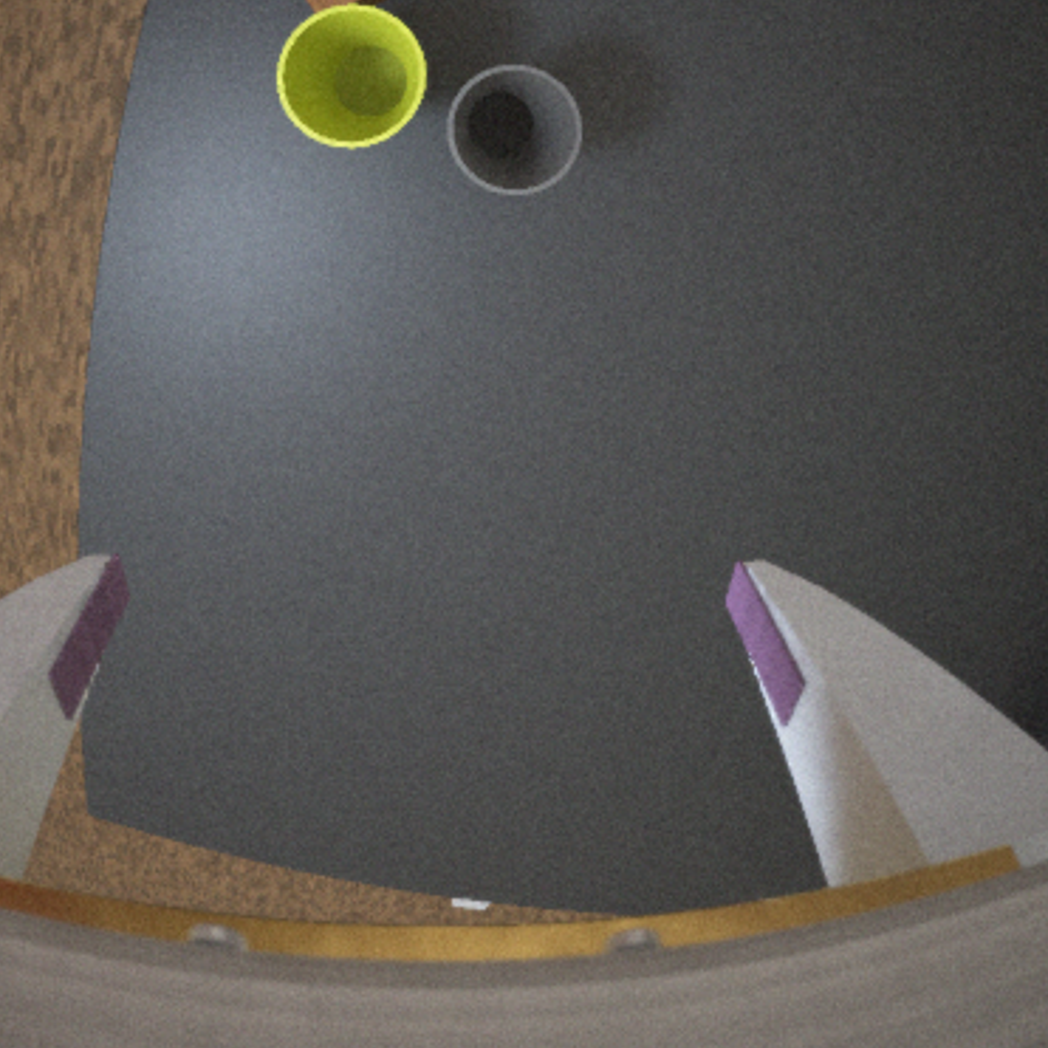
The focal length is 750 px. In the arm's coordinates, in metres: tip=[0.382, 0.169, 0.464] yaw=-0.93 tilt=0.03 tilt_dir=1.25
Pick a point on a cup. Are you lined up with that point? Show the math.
Cup: pixel (515, 128)
Where the gripper would land: (440, 209)
Error right in the image ≈ 0.048 m
Error up in the image ≈ 0.056 m
Image right, in the arm's axes = (cos(yaw), sin(yaw)) = (cos(-0.93), sin(-0.93)) = (0.598, -0.802)
Image up, in the arm's axes = (-sin(yaw), cos(yaw)) = (0.802, 0.598)
Move = error right × image right + error up × image up = 0.048 × (0.598, -0.802) + 0.056 × (0.802, 0.598) = (0.074, -0.005) m
New position = tip + move = (0.382, 0.169) + (0.074, -0.005) = (0.456, 0.164) m
Distance to move = √(0.074² + (-0.005)²) = 0.074 m
Lined up (within 0.02 m)? 0.074 ≥ 0.02, so no
